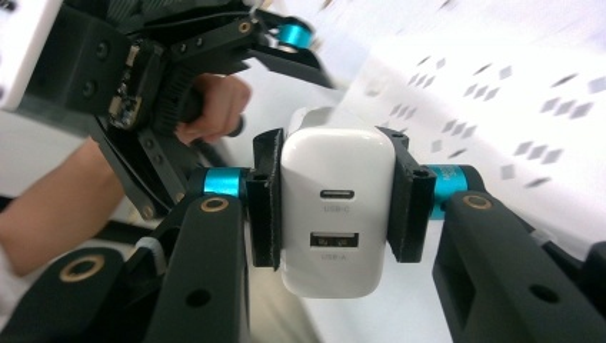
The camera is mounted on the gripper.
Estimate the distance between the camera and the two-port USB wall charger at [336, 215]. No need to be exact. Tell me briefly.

Depth: 9 cm.

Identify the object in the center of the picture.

It is a white charger with a USB-C port and a USB-A port.

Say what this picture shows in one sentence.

A black gripper is holding a white USB charger while a person's hand holds a similar black device in the background.

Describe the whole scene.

A black gripper holds a white two-port USB charger between its padded jaws. At the upper left, a person's hand grips another black mechanical device with a blue part. Behind them is a pale surface with a pattern of small gray diamond shapes.

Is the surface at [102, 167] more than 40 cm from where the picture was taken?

no

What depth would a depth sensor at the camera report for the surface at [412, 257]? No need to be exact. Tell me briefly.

Close to 9 cm.

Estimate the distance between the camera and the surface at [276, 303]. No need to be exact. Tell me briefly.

About 42 cm.

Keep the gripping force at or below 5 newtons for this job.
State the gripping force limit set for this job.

5 newtons

